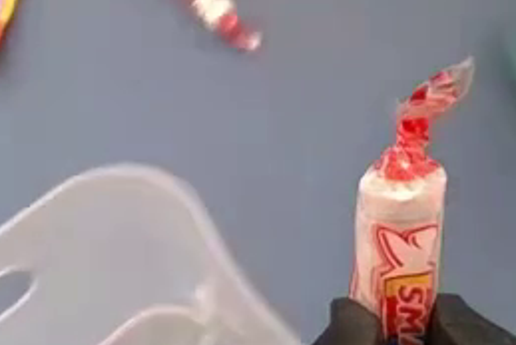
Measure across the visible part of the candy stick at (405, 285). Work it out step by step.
True size ≈ 1.3 cm
Opposite edges: (351, 280), (436, 289)
Size in the image = √((436 - 351)² + (289 - 280)²) = 85 px
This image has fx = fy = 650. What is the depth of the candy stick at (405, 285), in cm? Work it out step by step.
Distance from the camera = focal length × true size / size in the image = 650 × 1.3 / 85 = 9.9 cm
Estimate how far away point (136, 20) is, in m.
0.271
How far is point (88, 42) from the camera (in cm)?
26.4
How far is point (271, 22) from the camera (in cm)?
27.7
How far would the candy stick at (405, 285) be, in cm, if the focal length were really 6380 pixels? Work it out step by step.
Distance from the camera = focal length × true size / size in the image = 6380 × 1.3 / 85 = 97.6 cm
